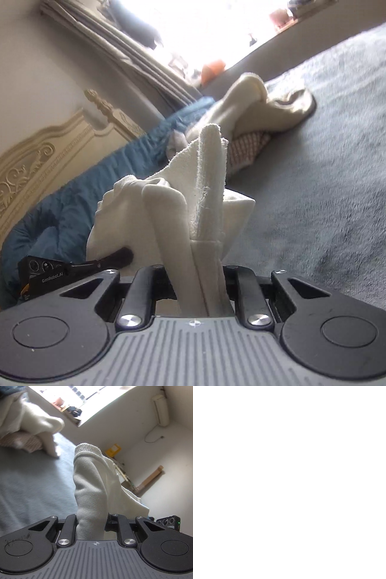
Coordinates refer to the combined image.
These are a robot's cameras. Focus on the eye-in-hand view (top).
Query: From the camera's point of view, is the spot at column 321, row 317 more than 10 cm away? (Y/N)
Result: N
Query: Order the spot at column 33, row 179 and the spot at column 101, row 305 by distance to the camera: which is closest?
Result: spot at column 101, row 305
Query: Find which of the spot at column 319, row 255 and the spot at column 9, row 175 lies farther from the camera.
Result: spot at column 9, row 175
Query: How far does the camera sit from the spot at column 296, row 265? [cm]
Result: 25
